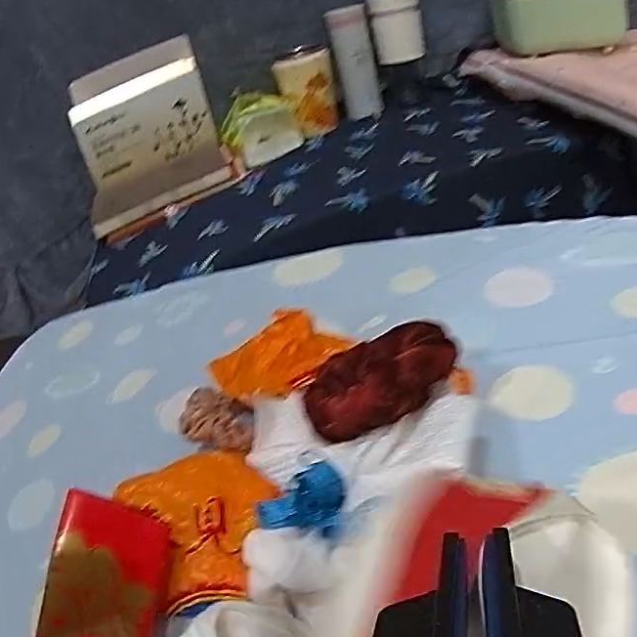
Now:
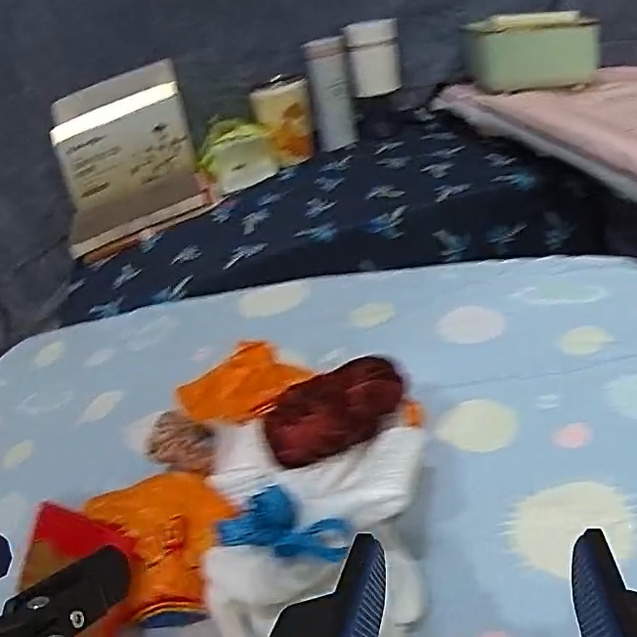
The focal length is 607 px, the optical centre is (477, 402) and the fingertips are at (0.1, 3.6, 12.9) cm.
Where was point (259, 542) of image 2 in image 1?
[304, 523]
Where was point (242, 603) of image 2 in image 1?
[288, 589]
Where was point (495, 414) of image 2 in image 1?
[550, 380]
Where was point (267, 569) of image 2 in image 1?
[313, 551]
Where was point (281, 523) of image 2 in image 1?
[328, 502]
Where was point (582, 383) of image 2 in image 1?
out of view
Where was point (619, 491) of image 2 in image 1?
out of view
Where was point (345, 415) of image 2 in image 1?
[394, 384]
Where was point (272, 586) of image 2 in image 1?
[319, 570]
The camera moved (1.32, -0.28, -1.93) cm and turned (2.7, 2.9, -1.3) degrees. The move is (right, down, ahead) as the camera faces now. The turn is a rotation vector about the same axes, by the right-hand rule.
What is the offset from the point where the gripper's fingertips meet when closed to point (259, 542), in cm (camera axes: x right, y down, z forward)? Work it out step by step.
In image 1: (304, 523)
Lens distortion: too large to triangulate
Depth by eye ≈ 25.8 cm
Right of the camera ≈ -9.9 cm
Down from the camera ≈ 6.3 cm
Offset = (right, down, depth) - fingertips = (-9.9, 6.3, 25.8) - (0.1, 3.6, 12.9) = (-10.0, 2.7, 12.9) cm
Between the fingers? no
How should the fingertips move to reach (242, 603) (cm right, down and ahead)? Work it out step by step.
In image 1: (288, 589)
Lens distortion: too large to triangulate
Depth by eye ≈ 25.5 cm
Right of the camera ≈ -10.8 cm
Down from the camera ≈ 9.3 cm
Offset = (right, down, depth) - fingertips = (-10.8, 9.3, 25.5) - (0.1, 3.6, 12.9) = (-10.9, 5.7, 12.6) cm
Between the fingers? no
